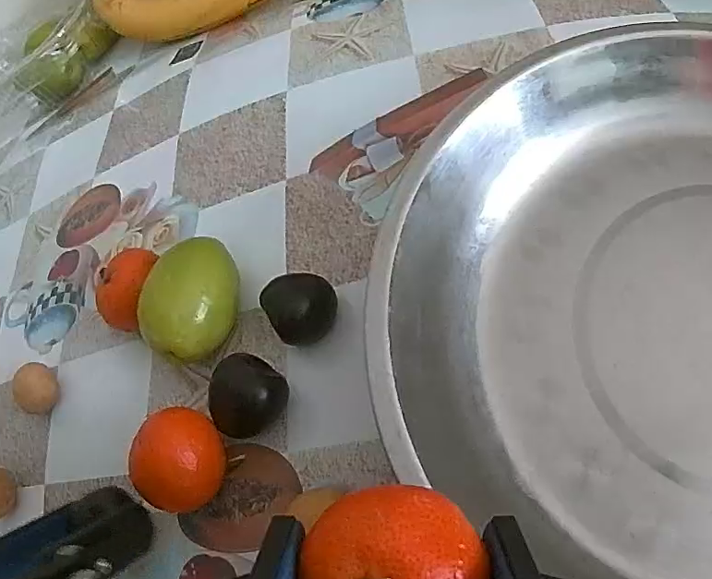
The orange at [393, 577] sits 9.0 centimeters from the camera.
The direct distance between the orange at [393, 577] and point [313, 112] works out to 22.5 centimeters.
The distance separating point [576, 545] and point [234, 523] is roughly 11.6 centimeters.
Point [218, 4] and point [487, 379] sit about 30.7 centimeters from each other.
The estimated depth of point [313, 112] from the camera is 26.7 centimeters.
